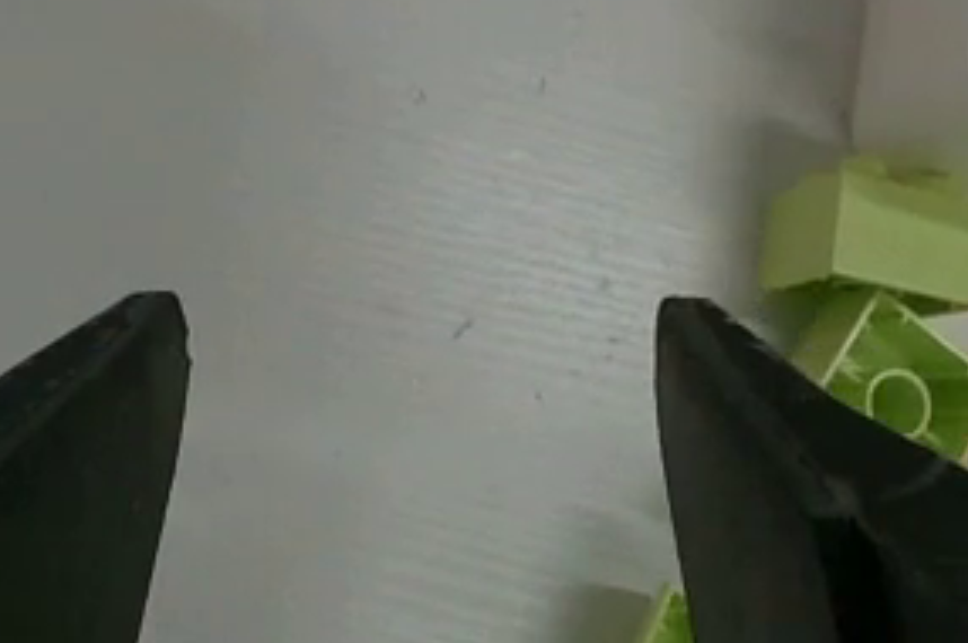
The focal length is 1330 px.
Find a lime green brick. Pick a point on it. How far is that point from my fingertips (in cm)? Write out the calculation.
Where the fingertips would meet: pixel (437, 326), depth ≈ 14.9 cm
Lime green brick: pixel (891, 228), depth ≈ 23.6 cm
Forward = object depth - fingertip depth = 23.6 - 14.9 = 8.7 cm
Right of the fingertips ≈ 7.8 cm
Down from the fingertips ≈ -0.8 cm
Total distance = √(forward² + right² + down²) = √(8.7² + 7.8² + (-0.8)²) = 11.7 cm
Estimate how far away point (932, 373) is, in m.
0.245
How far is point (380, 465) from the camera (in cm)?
23.9
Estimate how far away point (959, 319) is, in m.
0.270
